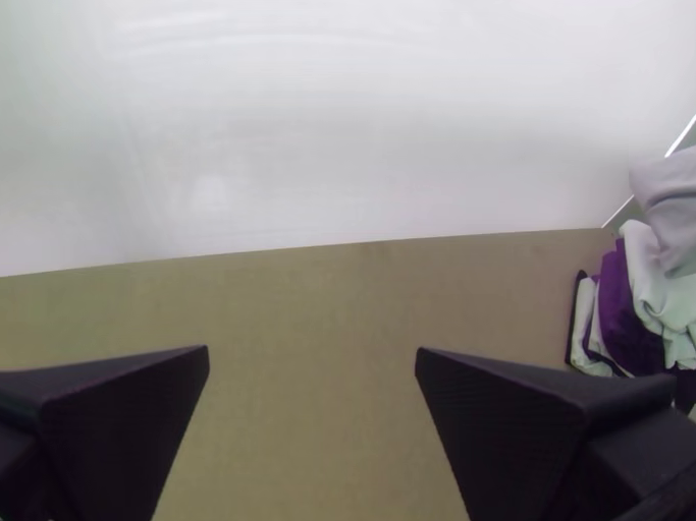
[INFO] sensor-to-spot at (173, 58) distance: 11.7 in
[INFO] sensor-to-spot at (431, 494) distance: 12.8 in
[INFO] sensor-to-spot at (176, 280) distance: 15.9 in
